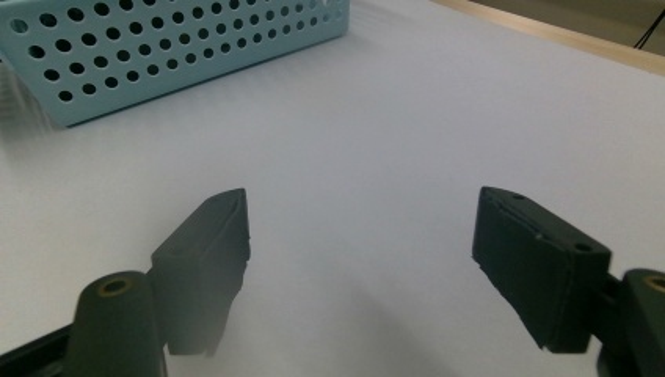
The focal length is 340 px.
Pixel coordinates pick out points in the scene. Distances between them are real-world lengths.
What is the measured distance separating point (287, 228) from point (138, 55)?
0.180m

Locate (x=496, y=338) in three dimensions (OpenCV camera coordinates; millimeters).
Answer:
(68, 62, 140)

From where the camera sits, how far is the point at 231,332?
144 mm

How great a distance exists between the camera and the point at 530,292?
7.7cm

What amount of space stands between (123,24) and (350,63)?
6.98 inches

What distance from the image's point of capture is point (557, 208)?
187 millimetres

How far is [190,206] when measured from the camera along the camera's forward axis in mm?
195

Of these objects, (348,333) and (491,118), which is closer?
(348,333)

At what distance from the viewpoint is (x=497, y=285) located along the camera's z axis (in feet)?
0.291

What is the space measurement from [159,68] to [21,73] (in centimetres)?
8.1

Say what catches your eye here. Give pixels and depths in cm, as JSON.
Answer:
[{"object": "basket", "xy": [171, 46], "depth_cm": 25.7}]

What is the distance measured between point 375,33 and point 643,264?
293 millimetres

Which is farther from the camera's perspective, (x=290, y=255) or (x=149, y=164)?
(x=149, y=164)

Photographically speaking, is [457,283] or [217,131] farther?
[217,131]

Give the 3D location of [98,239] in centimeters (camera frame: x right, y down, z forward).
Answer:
(-12.4, 2.7, 18.0)

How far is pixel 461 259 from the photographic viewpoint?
0.545ft

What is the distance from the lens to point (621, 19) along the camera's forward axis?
1161 millimetres

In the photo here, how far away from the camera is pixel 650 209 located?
18.5 cm
